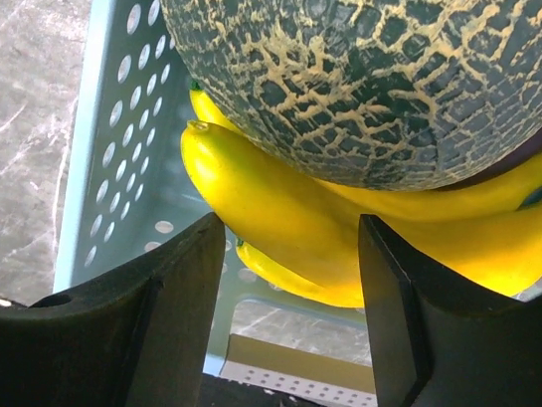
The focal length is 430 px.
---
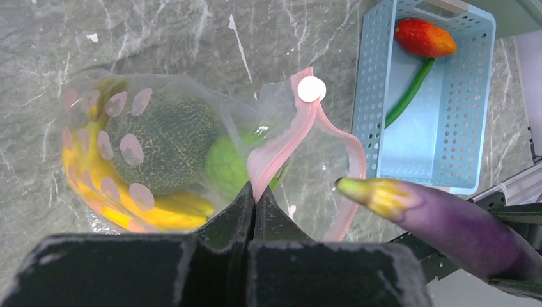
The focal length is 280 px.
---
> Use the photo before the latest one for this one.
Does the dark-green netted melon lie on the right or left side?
right
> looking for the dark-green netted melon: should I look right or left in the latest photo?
left
